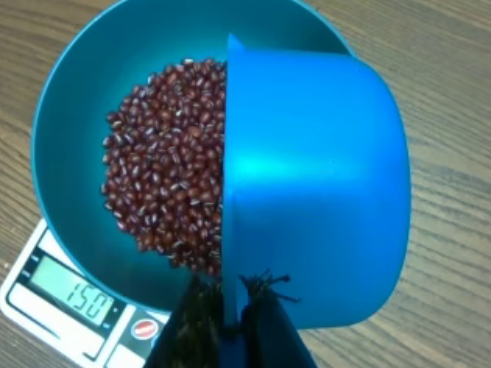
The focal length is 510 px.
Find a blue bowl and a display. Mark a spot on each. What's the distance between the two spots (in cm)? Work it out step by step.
Blue bowl: pixel (170, 25), depth ≈ 28.6 cm
Display: pixel (89, 301), depth ≈ 30.1 cm
Gap across the image ≈ 16.9 cm
Depth gap = 30.1 - 28.6 = 1.5 cm
Straight-line distance = sqrt(gap across the image^2 + depth gap^2) = sqrt(16.9^2 + 1.5^2) = 17.0 cm
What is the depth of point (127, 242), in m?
0.27
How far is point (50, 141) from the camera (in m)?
0.25
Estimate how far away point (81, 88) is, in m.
0.27
